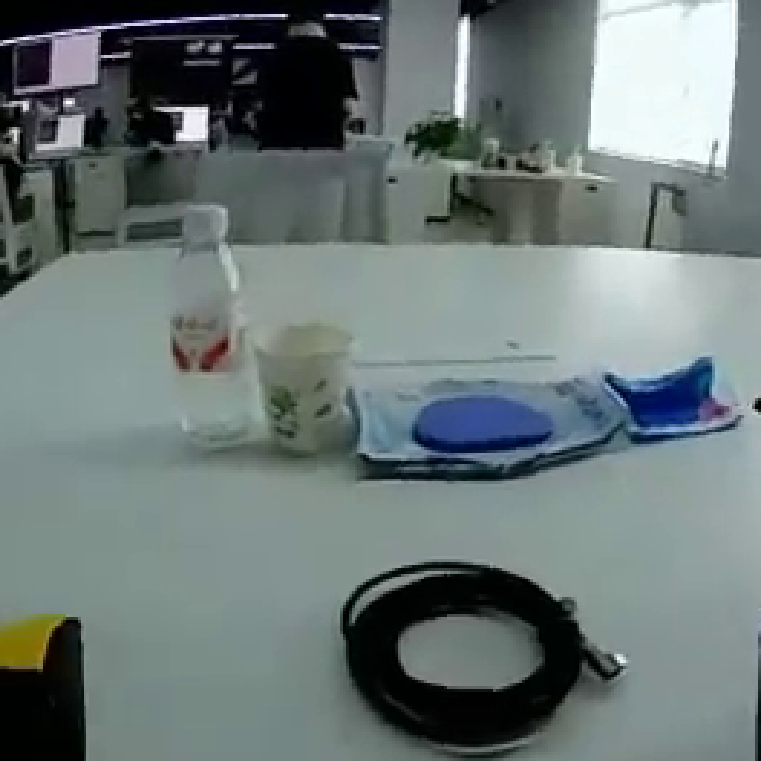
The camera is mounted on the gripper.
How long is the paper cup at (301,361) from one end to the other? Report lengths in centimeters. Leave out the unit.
9.7

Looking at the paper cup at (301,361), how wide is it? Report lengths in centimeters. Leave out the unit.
6.1

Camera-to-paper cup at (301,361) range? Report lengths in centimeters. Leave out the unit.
40.2

